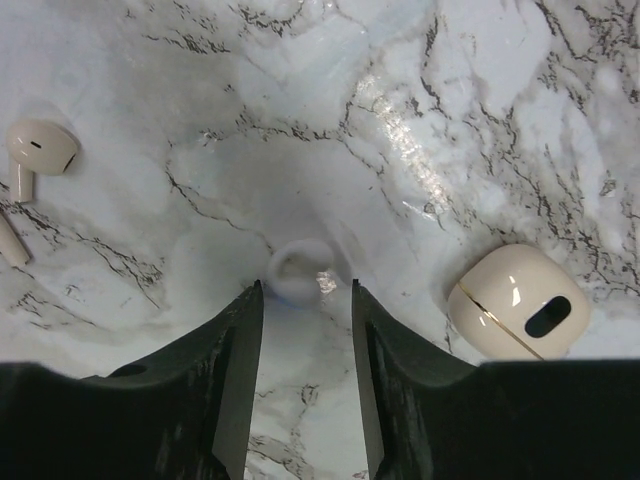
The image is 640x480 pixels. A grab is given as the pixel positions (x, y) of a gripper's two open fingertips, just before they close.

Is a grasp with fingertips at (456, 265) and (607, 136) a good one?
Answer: No

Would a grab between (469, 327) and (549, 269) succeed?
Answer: No

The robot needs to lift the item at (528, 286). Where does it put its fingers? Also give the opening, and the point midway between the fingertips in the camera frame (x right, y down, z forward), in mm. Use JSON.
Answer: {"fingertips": [[443, 347], [579, 246]], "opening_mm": 67, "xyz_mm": [77, 24, 161]}

